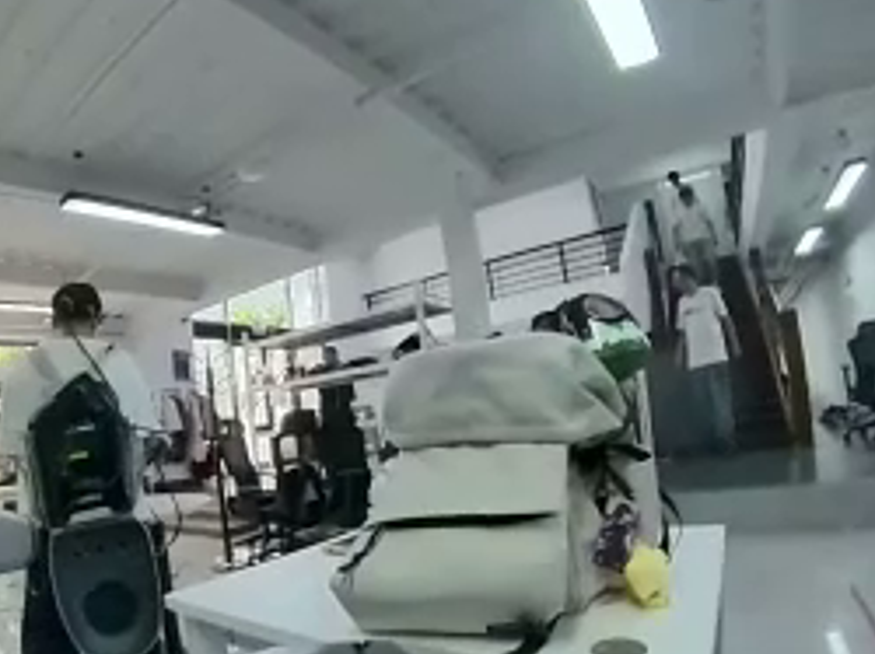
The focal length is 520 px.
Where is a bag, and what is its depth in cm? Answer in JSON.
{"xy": [488, 505], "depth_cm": 56.4}
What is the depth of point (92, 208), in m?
2.822
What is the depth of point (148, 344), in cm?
475.1
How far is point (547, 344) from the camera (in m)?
0.579
